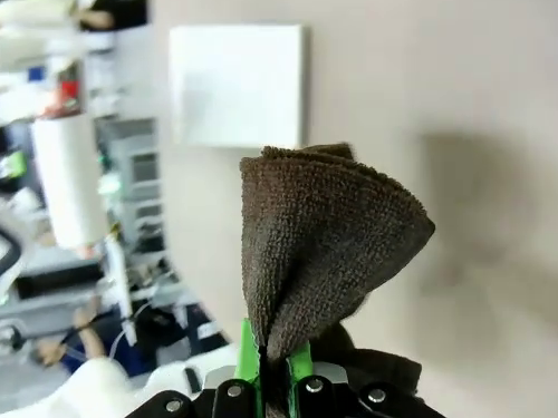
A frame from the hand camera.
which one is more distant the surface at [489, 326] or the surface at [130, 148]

The surface at [130, 148]

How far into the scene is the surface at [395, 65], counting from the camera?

About 24.9 centimeters

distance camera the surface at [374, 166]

About 28.4 centimeters

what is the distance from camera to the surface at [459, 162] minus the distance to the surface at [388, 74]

About -3.5 centimeters

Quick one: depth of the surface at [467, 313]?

About 23.0 centimeters

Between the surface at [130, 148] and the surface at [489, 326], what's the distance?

About 215.6 centimeters

